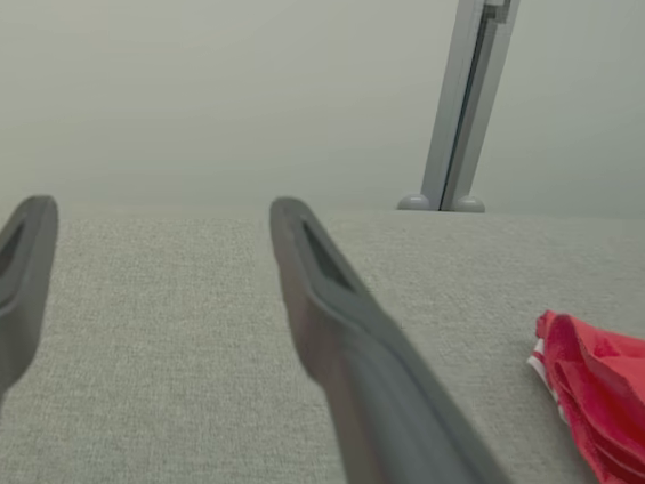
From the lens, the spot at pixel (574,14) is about 71.6 centimeters away.
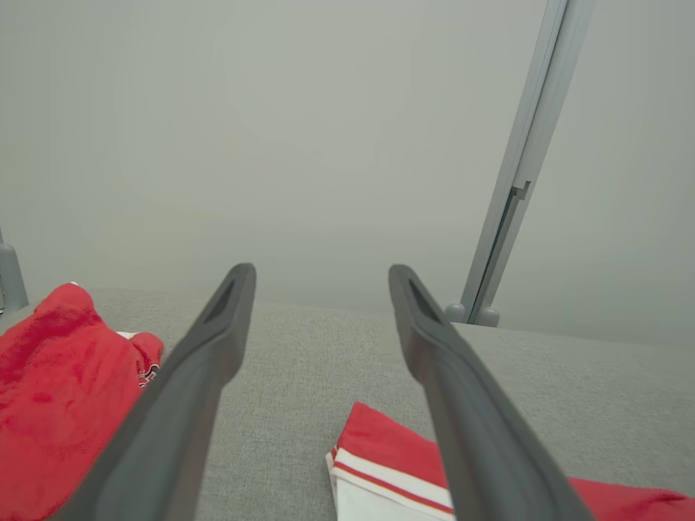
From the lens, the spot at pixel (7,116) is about 61.7 centimeters away.
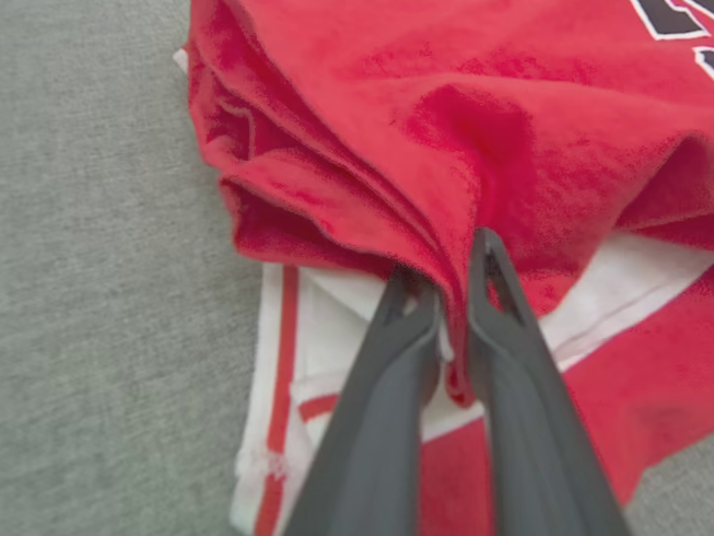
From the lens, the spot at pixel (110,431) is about 11.9 centimeters away.
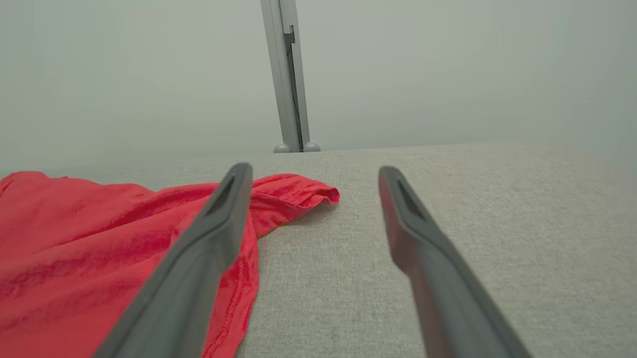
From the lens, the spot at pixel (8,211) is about 32.4 centimeters away.
